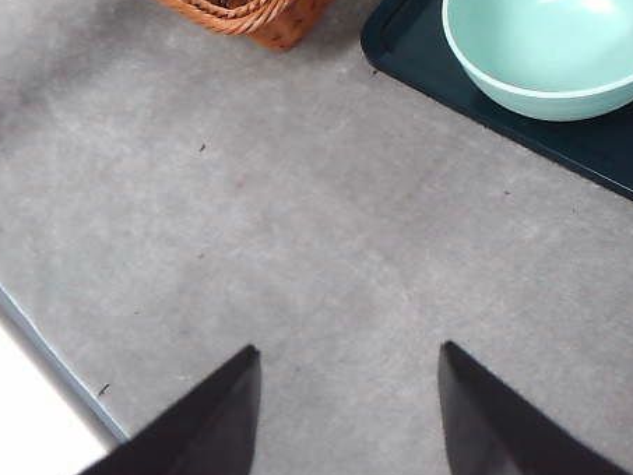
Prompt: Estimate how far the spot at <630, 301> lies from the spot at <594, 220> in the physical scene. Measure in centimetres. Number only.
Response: 4.4

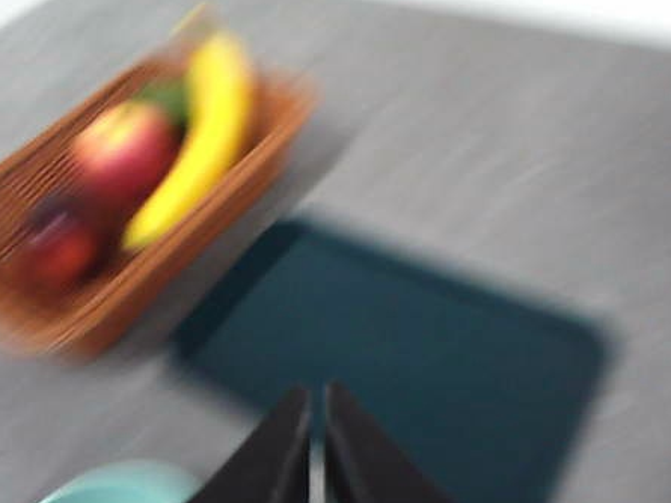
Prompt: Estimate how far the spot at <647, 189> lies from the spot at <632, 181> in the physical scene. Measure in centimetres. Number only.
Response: 1.3

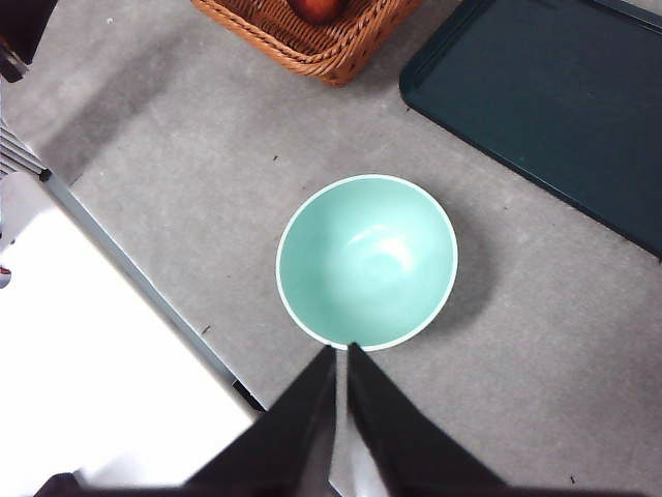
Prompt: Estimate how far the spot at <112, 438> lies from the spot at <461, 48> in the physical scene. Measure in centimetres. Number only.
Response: 42.8

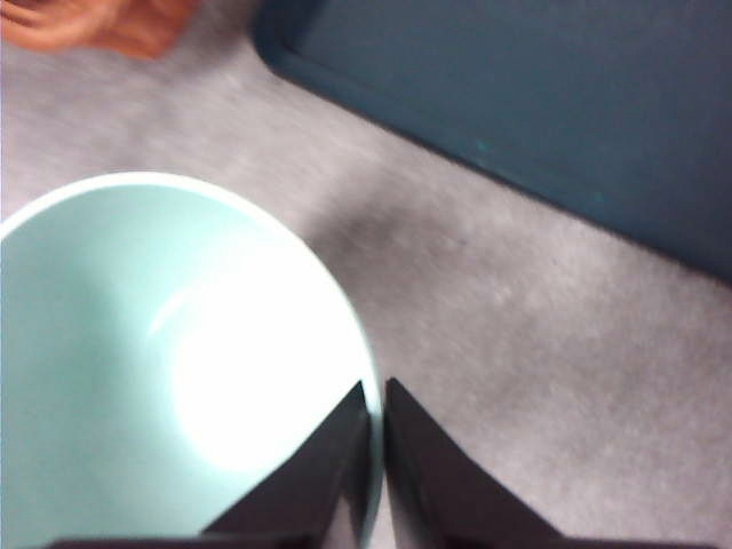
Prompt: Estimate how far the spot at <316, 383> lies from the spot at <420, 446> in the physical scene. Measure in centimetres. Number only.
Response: 7.9

